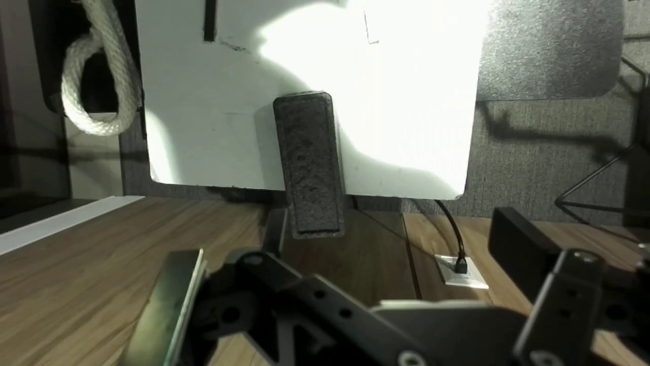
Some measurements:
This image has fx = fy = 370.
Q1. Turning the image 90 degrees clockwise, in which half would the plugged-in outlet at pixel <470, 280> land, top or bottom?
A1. Bottom

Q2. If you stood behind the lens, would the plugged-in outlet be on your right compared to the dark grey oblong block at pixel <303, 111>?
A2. Yes

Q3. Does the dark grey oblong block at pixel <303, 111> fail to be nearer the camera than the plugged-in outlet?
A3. No

